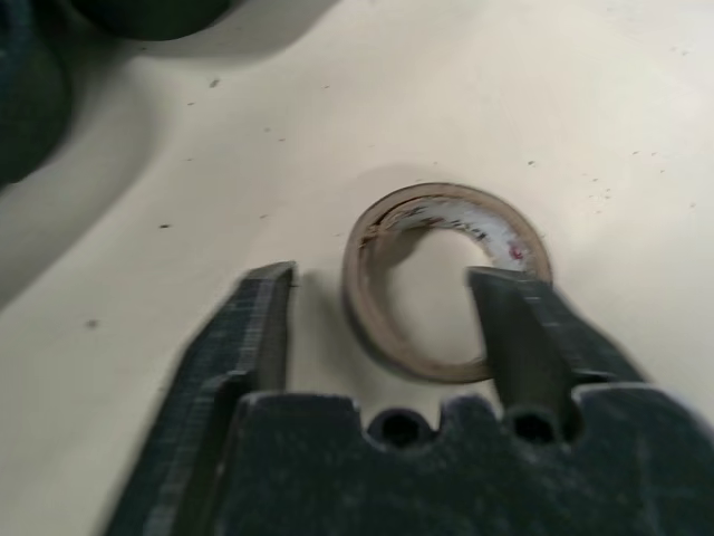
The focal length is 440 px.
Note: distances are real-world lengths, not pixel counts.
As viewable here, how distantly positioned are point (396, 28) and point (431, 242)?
7.7 cm

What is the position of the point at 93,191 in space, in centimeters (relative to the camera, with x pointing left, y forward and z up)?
(7.1, 12.0, 2.0)

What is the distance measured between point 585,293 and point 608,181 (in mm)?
40

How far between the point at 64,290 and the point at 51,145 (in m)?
0.043

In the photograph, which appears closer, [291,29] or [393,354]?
[393,354]

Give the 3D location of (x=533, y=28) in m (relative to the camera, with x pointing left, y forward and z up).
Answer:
(-0.064, 0.156, 0.084)

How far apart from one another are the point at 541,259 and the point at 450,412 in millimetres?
72

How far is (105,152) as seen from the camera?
124 millimetres

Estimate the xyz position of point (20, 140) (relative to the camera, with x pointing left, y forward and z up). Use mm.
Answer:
(83, 109, 31)

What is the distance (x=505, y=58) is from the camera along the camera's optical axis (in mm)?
150

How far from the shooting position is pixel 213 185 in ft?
0.401

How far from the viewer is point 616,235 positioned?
5.09 inches

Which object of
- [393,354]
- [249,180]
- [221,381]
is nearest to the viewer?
[221,381]

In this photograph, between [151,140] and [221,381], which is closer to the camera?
[221,381]

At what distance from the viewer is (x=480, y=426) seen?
0.194ft

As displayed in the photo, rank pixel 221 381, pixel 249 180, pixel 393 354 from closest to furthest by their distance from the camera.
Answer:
pixel 221 381, pixel 393 354, pixel 249 180

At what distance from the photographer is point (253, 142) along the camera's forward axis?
0.420 ft

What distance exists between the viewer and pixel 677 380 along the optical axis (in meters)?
0.120

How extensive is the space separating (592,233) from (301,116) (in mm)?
93

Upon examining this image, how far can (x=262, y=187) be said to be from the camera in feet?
0.405

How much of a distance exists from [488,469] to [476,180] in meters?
0.094

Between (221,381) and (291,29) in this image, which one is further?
(291,29)

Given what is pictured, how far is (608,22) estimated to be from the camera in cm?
16.1
